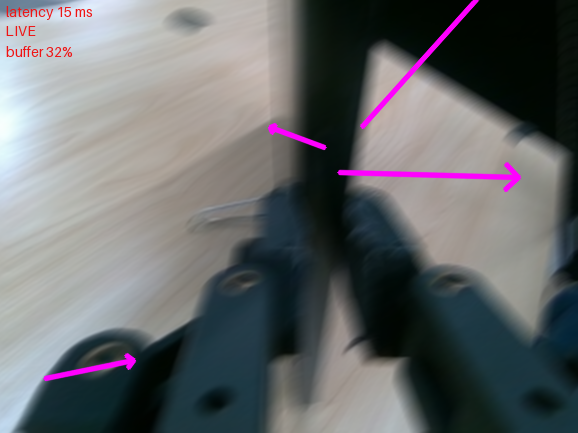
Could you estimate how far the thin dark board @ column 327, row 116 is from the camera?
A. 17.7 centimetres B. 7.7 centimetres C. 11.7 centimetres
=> B.
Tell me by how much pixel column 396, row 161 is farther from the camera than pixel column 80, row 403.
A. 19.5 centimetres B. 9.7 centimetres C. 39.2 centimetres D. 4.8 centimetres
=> C.
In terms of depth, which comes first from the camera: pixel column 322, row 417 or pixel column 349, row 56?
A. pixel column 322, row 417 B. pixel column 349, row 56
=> B.
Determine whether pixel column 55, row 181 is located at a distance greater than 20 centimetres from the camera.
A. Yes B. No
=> A.
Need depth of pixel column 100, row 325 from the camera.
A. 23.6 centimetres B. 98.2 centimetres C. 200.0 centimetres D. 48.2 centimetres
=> A.
